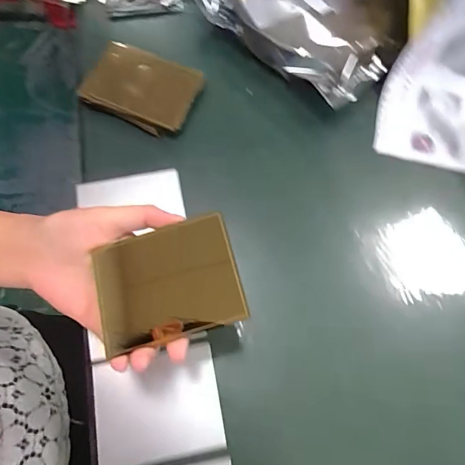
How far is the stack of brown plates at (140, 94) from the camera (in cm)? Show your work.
Endpoints: (88, 72), (186, 118)
Actual size ≈ 11.9 cm
Size in the image = √((186 - 88)² + (118 - 72)²) = 108 px
Focal length ≈ 380 px
Distance = focal length × actual size / size in the image = 380 × 11.9 / 108 = 41.9 cm
